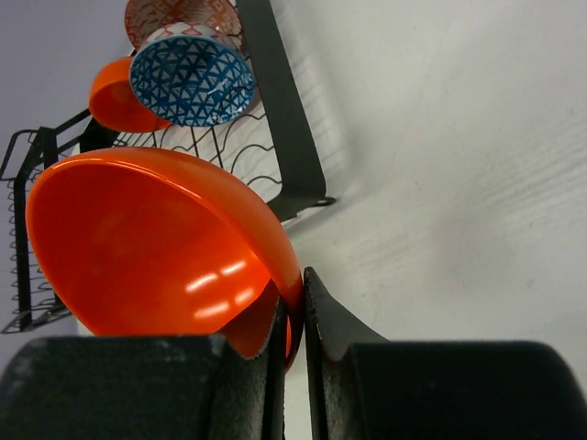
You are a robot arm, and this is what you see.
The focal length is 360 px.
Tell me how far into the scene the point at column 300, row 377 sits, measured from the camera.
~34.0 centimetres
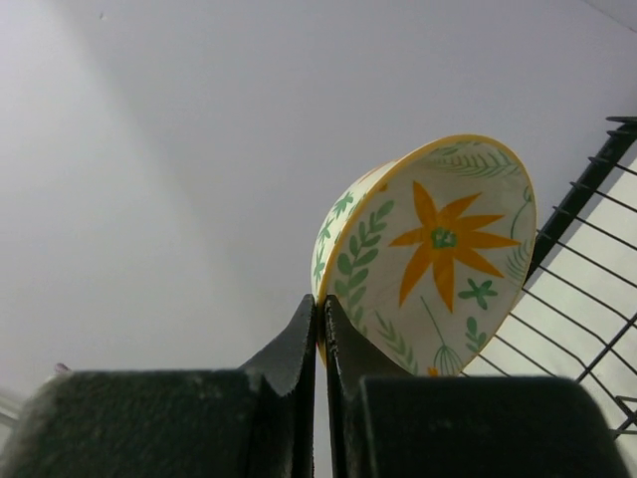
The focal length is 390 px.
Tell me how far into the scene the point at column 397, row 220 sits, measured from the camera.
~17.2 centimetres
